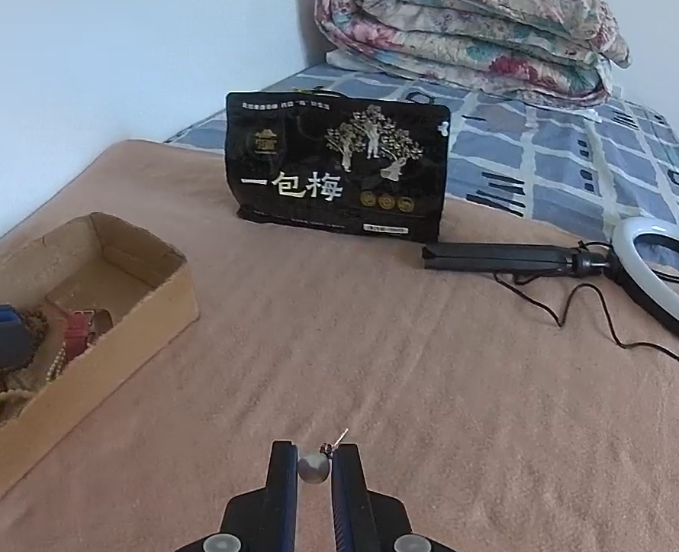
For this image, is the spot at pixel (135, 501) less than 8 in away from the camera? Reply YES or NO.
NO
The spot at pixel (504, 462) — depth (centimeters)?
30.0 cm
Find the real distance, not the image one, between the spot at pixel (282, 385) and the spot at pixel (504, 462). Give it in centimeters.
17.6 cm
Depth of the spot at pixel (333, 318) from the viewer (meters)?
0.411 m
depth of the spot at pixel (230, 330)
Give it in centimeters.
39.7 cm
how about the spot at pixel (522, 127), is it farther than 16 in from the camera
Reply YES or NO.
YES
